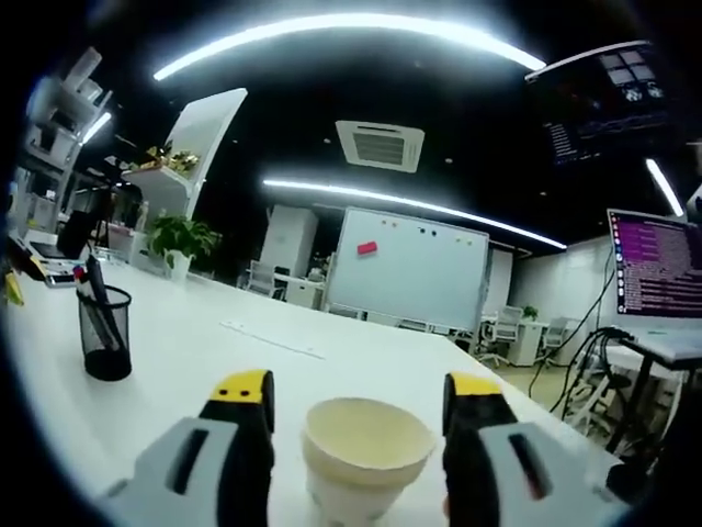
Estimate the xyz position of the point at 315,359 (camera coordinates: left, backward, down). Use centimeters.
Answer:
(9.6, -45.0, 20.1)

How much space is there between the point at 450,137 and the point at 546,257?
13.678ft

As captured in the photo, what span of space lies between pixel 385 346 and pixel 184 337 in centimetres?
54.6

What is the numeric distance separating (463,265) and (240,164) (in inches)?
165.84

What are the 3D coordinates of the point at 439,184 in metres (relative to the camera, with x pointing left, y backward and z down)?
(-1.234, -3.366, -1.237)

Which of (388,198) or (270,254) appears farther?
(270,254)

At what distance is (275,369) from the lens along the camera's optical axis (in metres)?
0.353

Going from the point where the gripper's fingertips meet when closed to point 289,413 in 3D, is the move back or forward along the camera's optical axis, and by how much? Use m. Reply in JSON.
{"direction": "forward", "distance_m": 0.106}

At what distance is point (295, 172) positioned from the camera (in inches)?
152.87

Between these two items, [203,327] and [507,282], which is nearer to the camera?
[203,327]

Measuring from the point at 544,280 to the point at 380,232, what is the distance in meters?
5.047

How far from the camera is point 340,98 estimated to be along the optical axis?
1955mm

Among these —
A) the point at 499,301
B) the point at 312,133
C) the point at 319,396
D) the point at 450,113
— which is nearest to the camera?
the point at 319,396

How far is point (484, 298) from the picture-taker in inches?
47.80

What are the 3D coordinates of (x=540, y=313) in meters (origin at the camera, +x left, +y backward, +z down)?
(-4.023, -3.968, 1.123)

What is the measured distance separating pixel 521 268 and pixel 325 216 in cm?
564.0

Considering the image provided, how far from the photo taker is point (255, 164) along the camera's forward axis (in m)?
3.653

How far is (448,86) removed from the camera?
150.9cm

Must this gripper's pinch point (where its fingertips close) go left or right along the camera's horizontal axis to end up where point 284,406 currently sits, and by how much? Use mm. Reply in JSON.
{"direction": "left", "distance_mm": 110}

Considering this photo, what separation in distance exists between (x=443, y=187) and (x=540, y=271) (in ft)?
11.427

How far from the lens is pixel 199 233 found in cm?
91.4

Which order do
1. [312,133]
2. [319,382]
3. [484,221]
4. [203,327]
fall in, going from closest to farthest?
[319,382], [203,327], [312,133], [484,221]

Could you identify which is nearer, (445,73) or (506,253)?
(445,73)

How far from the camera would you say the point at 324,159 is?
10.802 ft

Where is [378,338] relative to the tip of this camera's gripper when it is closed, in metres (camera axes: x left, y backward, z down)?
(-0.050, -0.629, 0.200)

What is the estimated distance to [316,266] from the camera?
20.603 ft

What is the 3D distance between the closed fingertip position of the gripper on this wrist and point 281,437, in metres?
0.167
